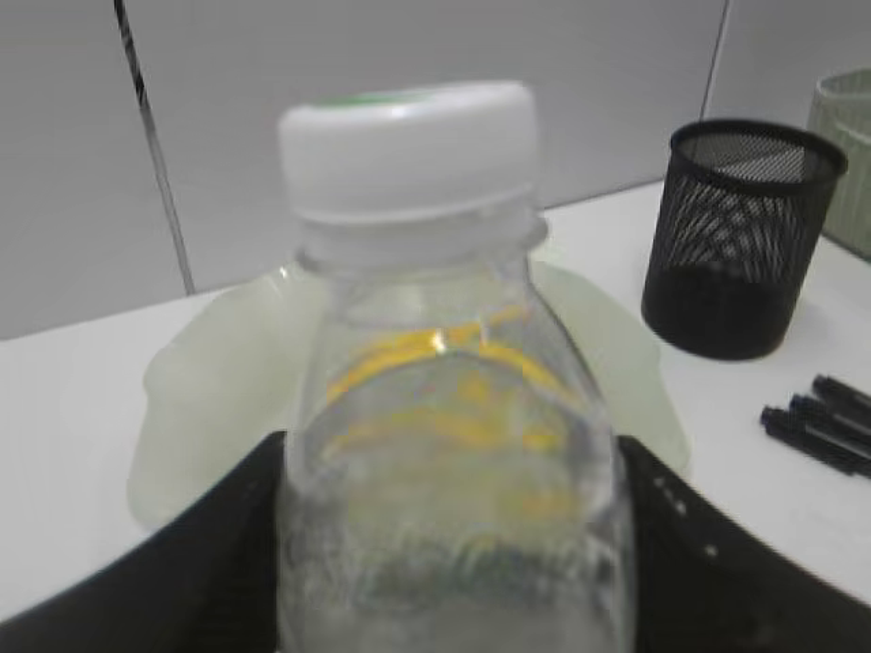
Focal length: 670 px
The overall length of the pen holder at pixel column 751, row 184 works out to 13.1 centimeters.
